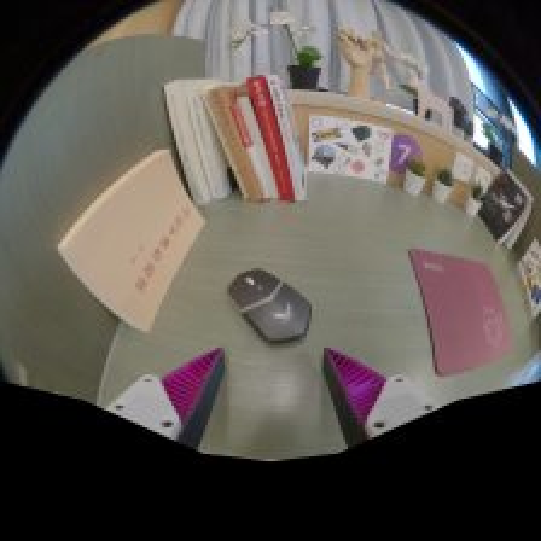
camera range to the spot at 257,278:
238 mm
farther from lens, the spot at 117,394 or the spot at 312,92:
The spot at 312,92
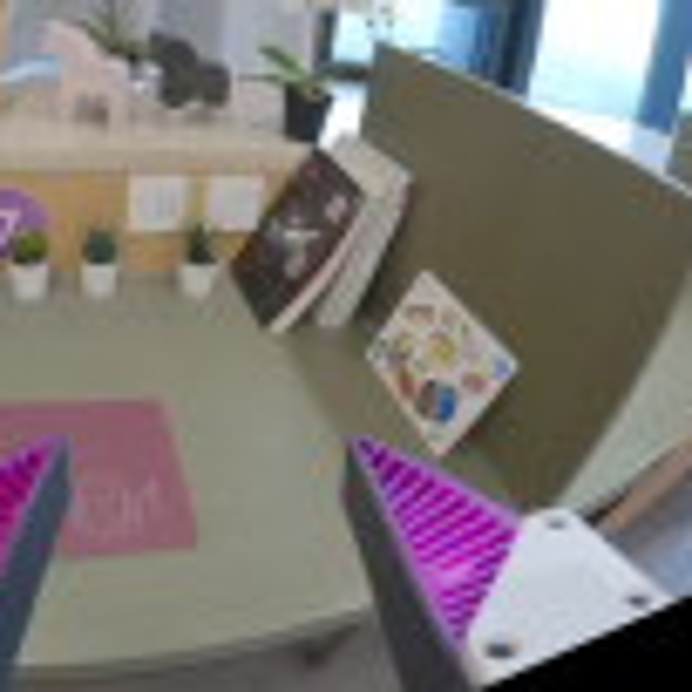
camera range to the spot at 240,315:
869 mm
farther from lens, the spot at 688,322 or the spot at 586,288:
The spot at 688,322
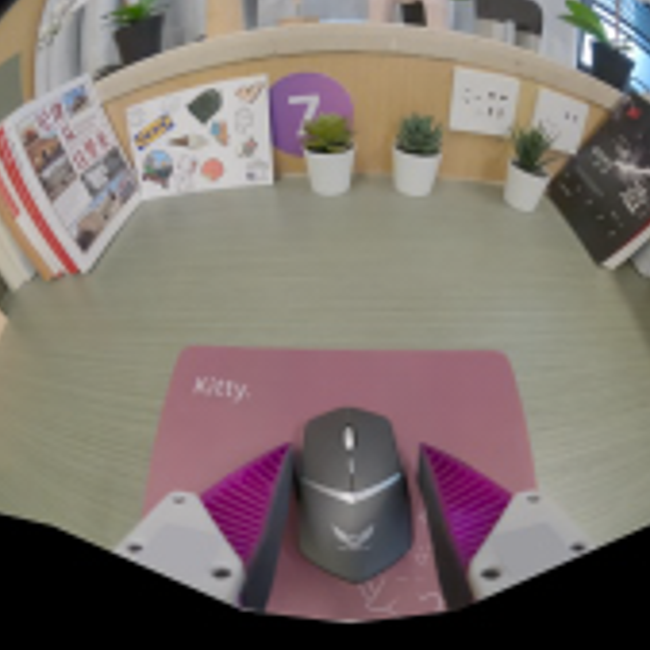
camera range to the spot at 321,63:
304 mm
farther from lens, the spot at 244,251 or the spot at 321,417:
The spot at 244,251
